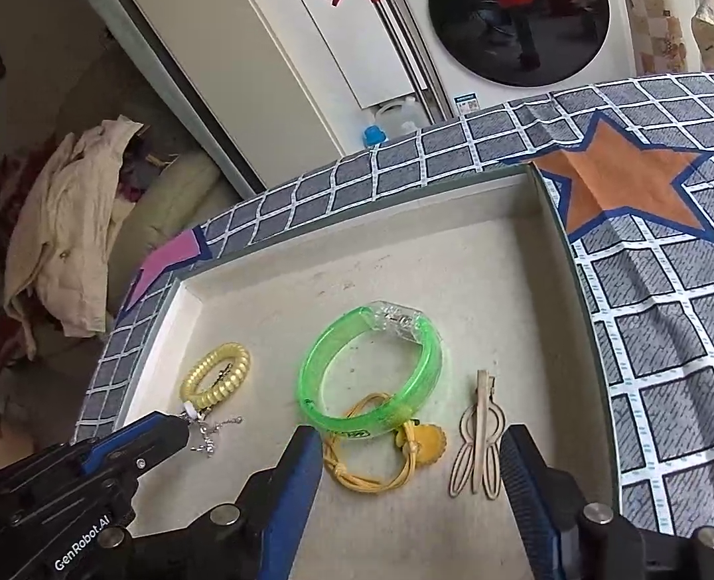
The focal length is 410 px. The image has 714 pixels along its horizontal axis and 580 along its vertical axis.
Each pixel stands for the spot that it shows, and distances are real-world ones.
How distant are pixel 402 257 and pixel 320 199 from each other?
141 millimetres

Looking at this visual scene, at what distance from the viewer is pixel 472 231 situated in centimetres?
24.4

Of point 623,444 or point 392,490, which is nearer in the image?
point 623,444

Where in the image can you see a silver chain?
(209, 440)

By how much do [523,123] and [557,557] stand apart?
1.066 feet

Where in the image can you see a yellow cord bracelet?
(374, 464)

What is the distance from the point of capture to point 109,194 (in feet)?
3.162

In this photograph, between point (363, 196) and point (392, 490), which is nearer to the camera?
point (392, 490)

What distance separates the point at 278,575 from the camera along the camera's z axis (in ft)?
0.222

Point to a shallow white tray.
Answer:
[560, 279]

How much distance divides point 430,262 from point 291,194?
0.663 ft

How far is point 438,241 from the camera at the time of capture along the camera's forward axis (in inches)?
9.89

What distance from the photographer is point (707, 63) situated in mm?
542

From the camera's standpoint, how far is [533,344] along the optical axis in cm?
17.6

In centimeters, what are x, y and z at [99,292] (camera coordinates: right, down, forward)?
(-67.6, -1.1, 91.6)

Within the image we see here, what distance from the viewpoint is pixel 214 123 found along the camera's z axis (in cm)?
100.4

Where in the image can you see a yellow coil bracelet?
(216,376)

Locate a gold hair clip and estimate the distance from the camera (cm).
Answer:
(478, 444), 15.6 cm

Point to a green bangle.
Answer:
(371, 371)

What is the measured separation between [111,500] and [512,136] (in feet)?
1.146

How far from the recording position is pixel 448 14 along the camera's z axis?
906mm

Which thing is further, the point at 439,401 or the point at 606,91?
the point at 606,91

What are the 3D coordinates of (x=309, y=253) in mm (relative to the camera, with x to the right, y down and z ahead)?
(-34, -26, 287)
